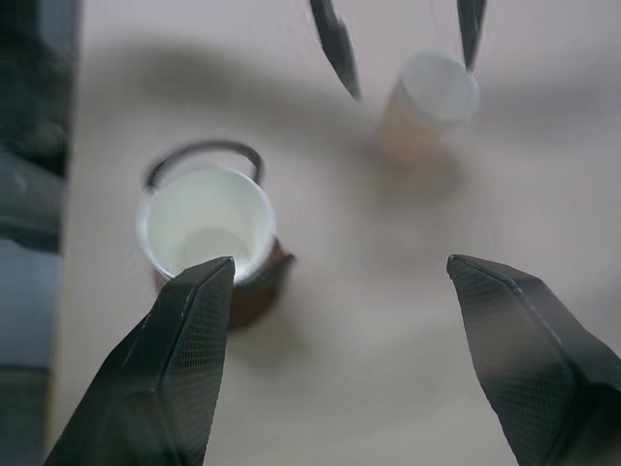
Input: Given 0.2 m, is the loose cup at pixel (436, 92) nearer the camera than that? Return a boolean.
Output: false
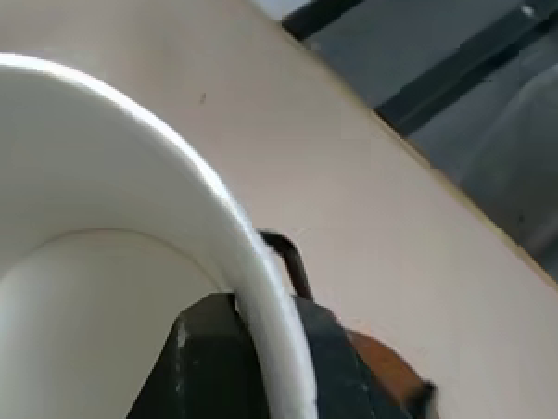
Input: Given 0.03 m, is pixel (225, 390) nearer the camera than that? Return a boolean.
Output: false
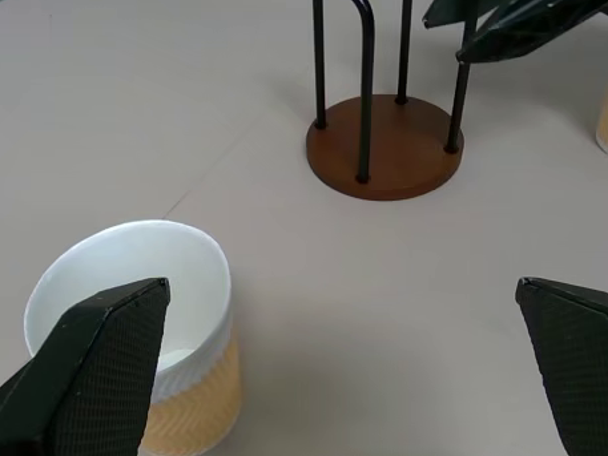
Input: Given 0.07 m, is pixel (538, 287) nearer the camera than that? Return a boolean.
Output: false
